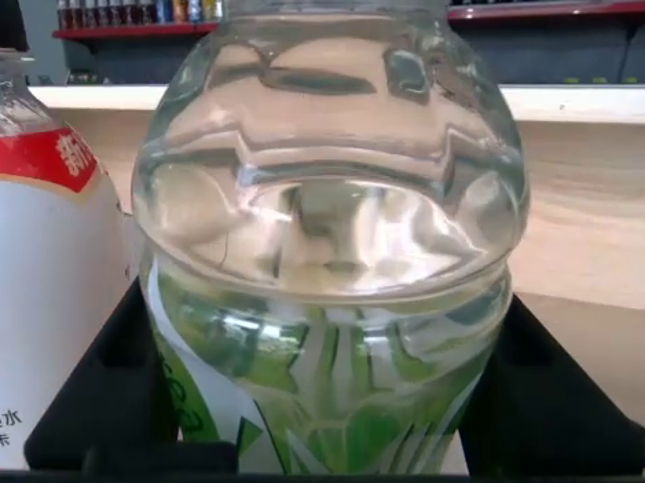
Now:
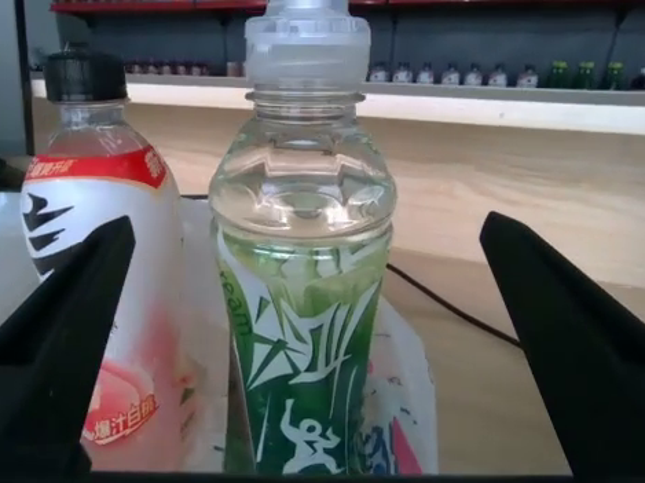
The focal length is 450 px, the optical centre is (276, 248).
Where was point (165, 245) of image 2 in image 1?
[96, 287]
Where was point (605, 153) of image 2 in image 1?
out of view
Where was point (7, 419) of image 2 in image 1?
on the gripper
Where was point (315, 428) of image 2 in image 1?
out of view
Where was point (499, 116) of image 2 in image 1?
[560, 109]
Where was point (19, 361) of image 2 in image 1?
on the gripper
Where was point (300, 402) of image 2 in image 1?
out of view
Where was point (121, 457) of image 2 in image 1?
out of view
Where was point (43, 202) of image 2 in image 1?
out of view
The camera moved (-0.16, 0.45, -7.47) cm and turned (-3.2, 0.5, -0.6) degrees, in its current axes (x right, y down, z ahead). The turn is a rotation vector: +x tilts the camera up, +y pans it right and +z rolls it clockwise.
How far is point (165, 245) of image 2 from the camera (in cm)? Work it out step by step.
In image 1: (96, 287)
Lens distortion: small
With the camera's turn undone = (96, 287) rotated by (3.2, -0.5, 0.6) degrees = (92, 260)
Disparity in x = 92 - 165 = -73 px
Pixels from centre = 92 - 276 = -184 px
Depth = (focal length · move right - pixels from centre · move ahead) / disparity = (450 · (-0.16) - (-184) · (-7.47)) / (-73) = (-72 - 1374.48) / (-73) = -1446.48 / (-73) = 19.8 cm
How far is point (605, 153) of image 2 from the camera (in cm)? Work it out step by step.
In image 1: out of view, so can't triangulate
Depth ≈ 41.2 cm
